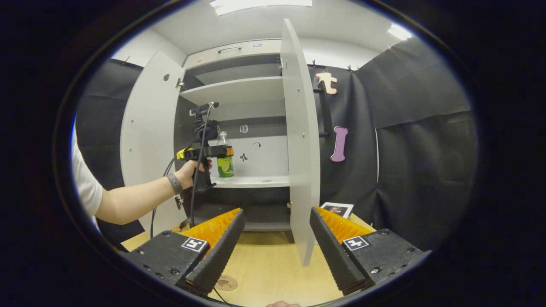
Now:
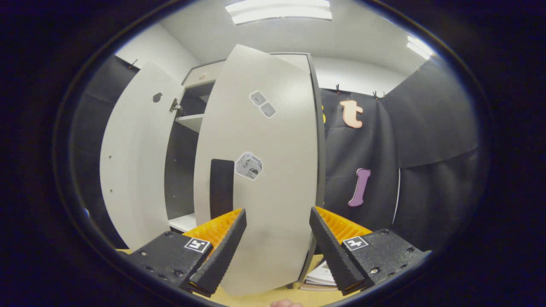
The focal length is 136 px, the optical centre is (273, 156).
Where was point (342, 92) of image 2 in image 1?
[318, 66]
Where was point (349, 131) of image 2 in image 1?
[325, 97]
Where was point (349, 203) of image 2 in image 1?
[332, 158]
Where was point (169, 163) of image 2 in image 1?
[176, 128]
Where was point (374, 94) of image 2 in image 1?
[349, 67]
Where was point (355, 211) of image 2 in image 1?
[338, 166]
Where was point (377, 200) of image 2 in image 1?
[358, 157]
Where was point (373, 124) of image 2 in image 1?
[348, 92]
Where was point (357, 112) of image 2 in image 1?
[332, 82]
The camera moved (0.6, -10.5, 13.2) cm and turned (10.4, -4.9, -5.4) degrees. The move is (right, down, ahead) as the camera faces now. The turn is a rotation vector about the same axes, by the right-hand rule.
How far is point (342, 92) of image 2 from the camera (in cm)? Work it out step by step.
Same point in image 1: (318, 66)
Lens distortion: too large to triangulate
Depth by eye: about 82.1 cm
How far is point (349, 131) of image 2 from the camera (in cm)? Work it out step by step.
Same point in image 1: (325, 97)
Lens distortion: too large to triangulate
Depth by eye: about 74.4 cm
